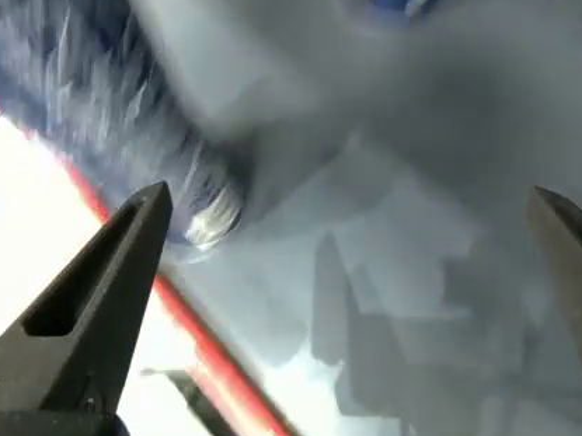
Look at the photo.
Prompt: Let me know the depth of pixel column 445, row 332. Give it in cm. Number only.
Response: 23.5

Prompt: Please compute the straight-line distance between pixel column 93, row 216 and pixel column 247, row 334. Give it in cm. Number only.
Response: 14.2

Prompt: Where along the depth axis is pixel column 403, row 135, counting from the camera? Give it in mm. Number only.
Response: 278

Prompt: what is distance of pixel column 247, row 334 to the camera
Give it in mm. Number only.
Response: 249

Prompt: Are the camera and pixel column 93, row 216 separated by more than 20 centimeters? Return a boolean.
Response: True

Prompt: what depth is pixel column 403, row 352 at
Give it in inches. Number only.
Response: 9.2

